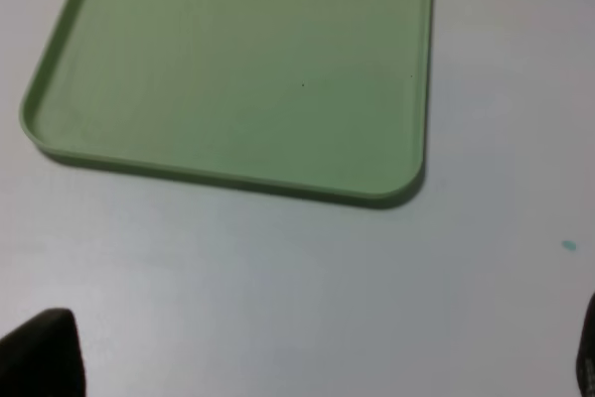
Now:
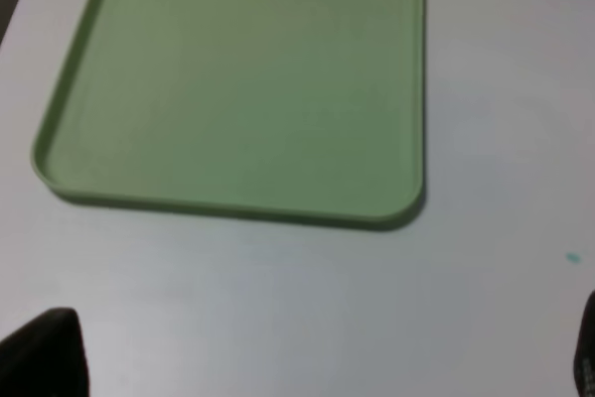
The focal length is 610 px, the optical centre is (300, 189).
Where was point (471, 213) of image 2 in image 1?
[471, 194]
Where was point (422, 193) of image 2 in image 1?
[421, 172]
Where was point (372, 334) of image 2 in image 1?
[365, 312]
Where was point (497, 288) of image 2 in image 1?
[494, 272]
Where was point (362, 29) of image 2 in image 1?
[369, 0]
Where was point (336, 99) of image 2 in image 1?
[339, 71]
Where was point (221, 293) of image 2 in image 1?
[213, 264]
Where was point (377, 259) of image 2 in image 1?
[373, 237]
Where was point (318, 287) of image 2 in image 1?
[312, 263]
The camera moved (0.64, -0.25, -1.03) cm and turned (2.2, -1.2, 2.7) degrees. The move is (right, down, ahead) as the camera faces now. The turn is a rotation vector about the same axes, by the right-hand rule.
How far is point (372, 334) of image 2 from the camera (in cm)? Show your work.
Same point in image 1: (365, 312)
Lens distortion: small
With the camera's turn undone = (365, 312) rotated by (-2.2, 1.2, -2.7) degrees = (385, 333)
Shift in x = 385 - 372 = 13 px
Pixels from centre = 385 - 300 = 85 px
Depth = (focal length × move right - pixels from centre × move ahead) / shift = (610 × 0.64 - 85 × (-1.03)) / 13 = (390.4 - (-87.55)) / 13 = 477.95 / 13 = 36.8 cm
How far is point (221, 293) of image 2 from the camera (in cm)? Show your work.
Same point in image 1: (213, 264)
Lens distortion: small
With the camera's turn undone = (213, 264) rotated by (-2.2, 1.2, -2.7) degrees = (230, 291)
Shift in x = 230 - 221 = 9 px, too small to triangulate
Depth by eye ≈ 38.3 cm
